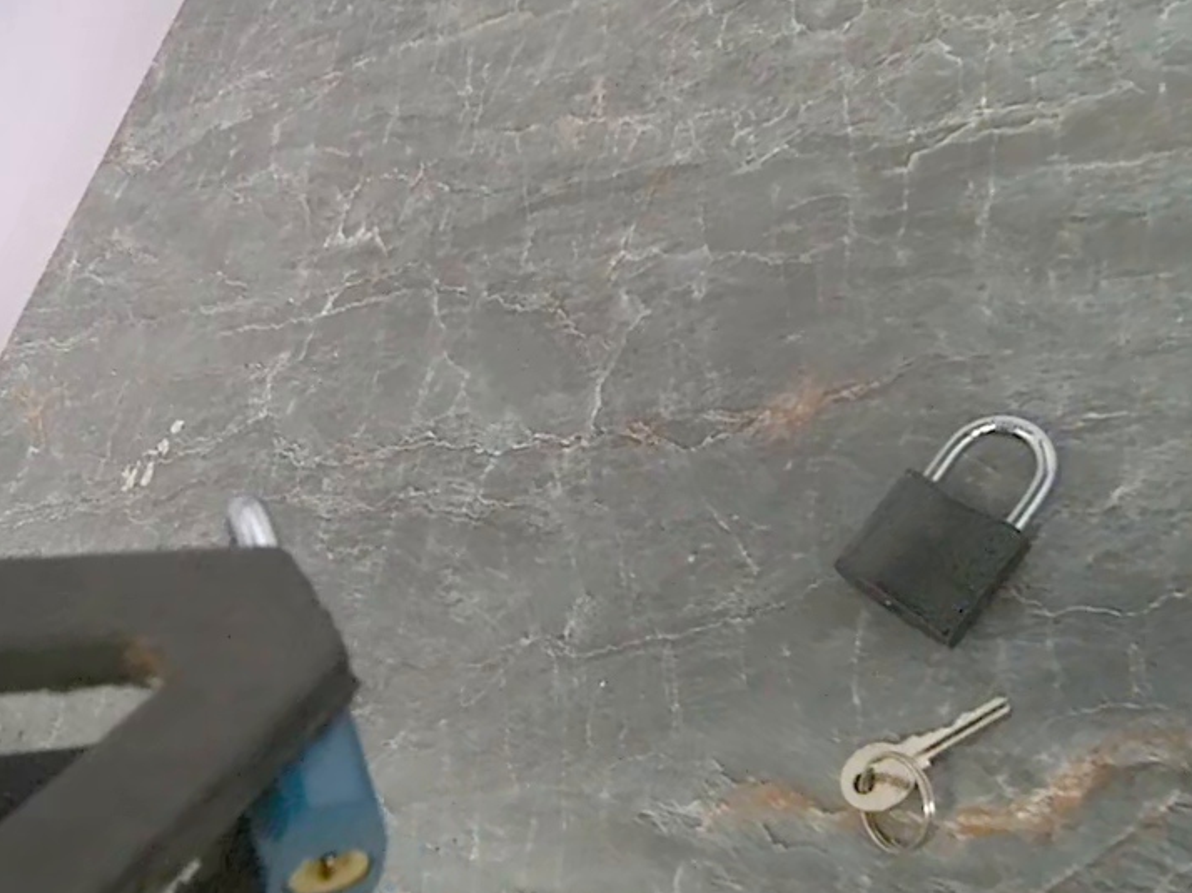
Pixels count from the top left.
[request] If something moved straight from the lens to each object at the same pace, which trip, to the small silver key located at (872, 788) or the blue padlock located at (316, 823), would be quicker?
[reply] The blue padlock
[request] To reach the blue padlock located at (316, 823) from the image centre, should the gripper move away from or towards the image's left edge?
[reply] Towards
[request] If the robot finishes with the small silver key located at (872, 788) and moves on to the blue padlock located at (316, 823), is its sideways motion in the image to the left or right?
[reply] Left
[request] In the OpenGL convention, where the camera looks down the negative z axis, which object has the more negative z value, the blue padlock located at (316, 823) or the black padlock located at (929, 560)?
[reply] The black padlock
